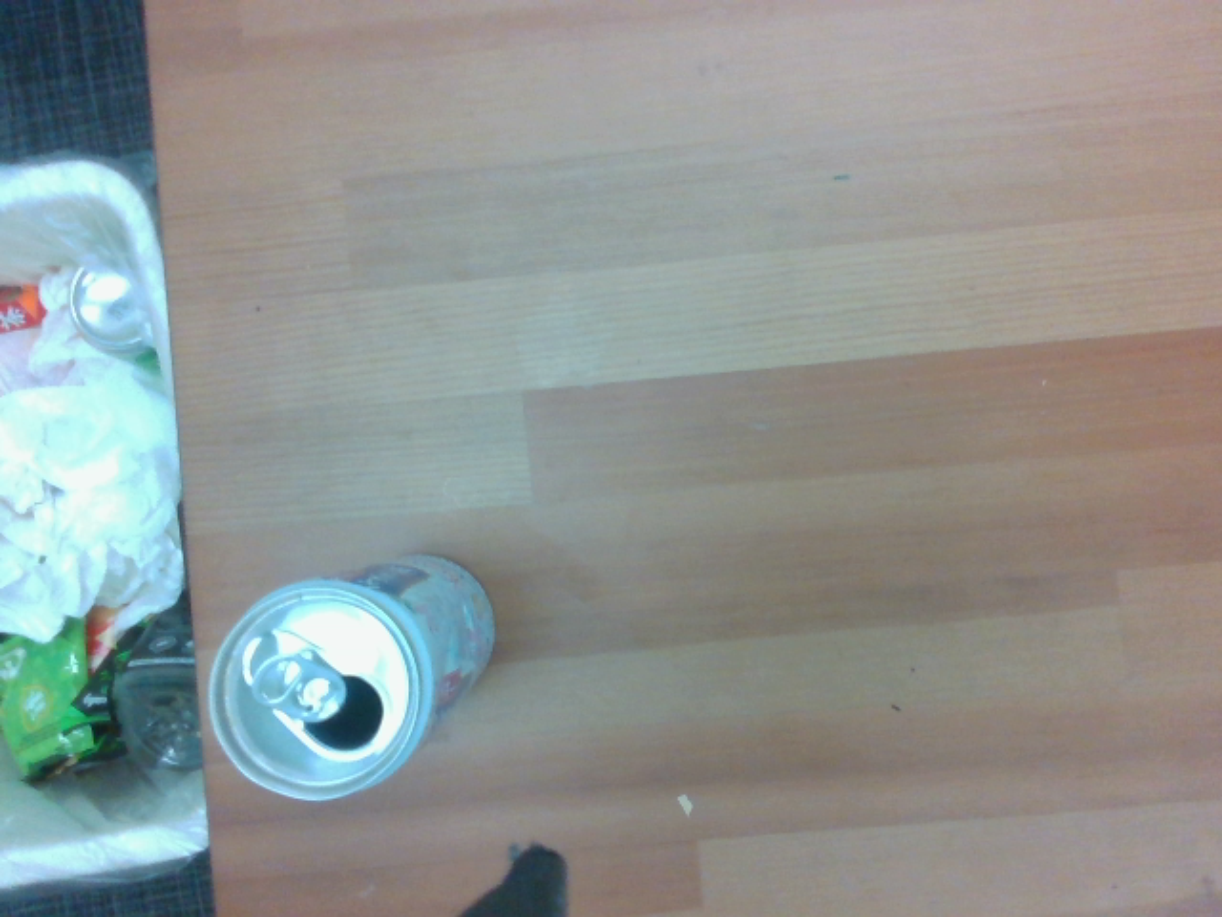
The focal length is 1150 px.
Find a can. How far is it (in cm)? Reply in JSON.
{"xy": [337, 673], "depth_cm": 30.3}
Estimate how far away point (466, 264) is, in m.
0.449
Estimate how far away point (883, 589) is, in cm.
44.2
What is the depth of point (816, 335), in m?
0.445
